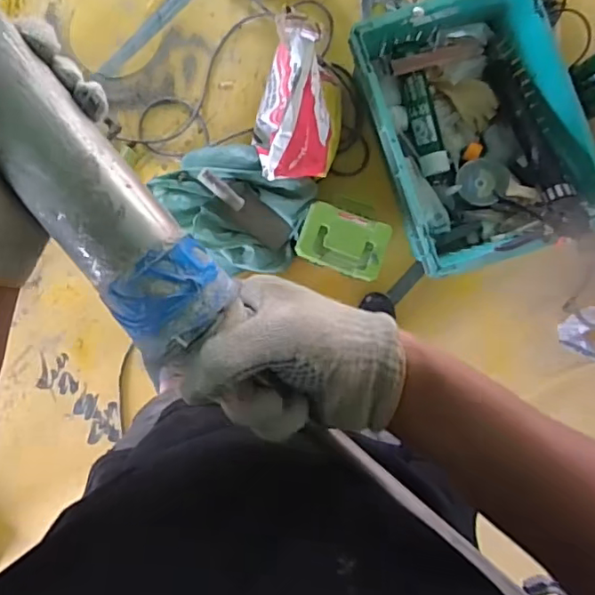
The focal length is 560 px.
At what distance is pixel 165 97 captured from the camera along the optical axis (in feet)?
4.629

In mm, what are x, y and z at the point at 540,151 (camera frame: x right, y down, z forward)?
(552, -344, 1331)

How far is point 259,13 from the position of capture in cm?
138.0

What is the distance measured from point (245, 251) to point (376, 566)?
1022 mm

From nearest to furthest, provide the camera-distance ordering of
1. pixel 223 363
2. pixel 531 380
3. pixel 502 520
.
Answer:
pixel 223 363 → pixel 502 520 → pixel 531 380

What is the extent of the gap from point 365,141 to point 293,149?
472mm

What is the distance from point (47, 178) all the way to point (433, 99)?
1.296 meters

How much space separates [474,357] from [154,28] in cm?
123.1

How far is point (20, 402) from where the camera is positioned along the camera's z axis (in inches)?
56.77

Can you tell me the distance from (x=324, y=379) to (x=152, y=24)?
4.494 feet

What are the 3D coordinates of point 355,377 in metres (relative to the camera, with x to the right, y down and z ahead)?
(0.030, 0.042, 0.323)

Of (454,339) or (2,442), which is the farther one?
(454,339)

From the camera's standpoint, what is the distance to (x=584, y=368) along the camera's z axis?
1.476 metres

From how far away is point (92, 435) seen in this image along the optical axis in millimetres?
1453

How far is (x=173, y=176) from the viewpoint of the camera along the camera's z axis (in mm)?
1234

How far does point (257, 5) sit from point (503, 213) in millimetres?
811

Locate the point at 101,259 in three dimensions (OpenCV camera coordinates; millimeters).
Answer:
(-106, -21, 290)

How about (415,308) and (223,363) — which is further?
(415,308)

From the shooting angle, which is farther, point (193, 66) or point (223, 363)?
point (193, 66)

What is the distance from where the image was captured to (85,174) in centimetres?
27.7

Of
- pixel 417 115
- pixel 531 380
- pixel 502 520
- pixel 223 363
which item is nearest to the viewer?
pixel 223 363

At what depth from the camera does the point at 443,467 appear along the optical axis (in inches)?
14.61

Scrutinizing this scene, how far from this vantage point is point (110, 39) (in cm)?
137.2
